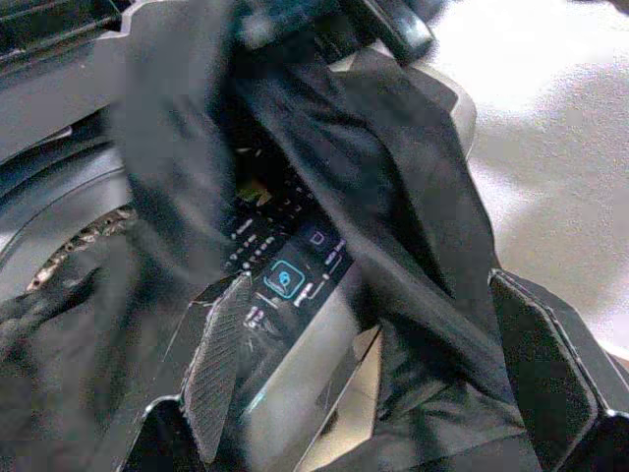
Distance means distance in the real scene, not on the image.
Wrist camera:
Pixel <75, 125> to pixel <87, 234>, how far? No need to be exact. Approx. 128 millimetres.
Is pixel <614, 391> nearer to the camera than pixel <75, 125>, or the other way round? Pixel <614, 391>.
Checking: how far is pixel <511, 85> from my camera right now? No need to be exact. Approx. 600 millimetres.
